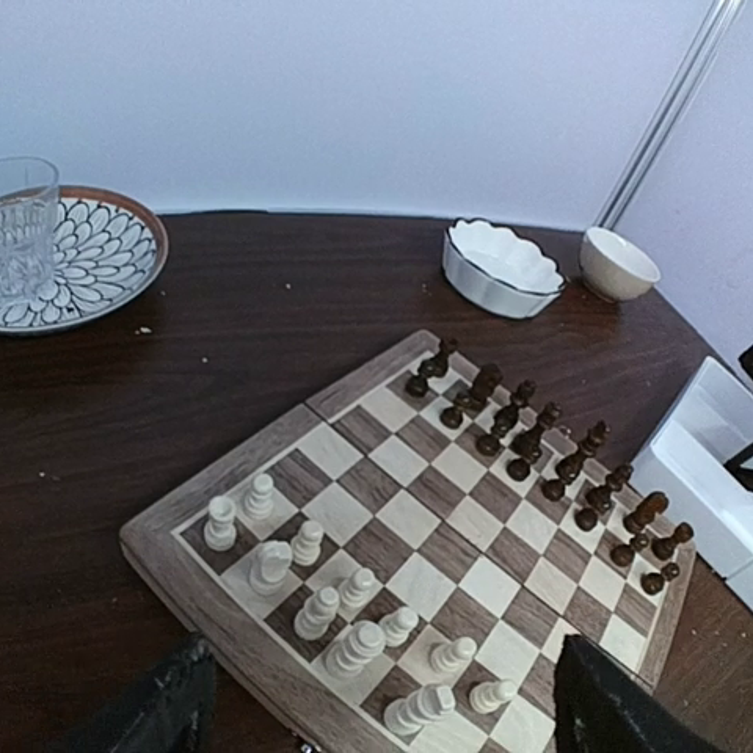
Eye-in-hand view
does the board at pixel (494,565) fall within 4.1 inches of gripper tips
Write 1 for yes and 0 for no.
0
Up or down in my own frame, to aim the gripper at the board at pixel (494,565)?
down
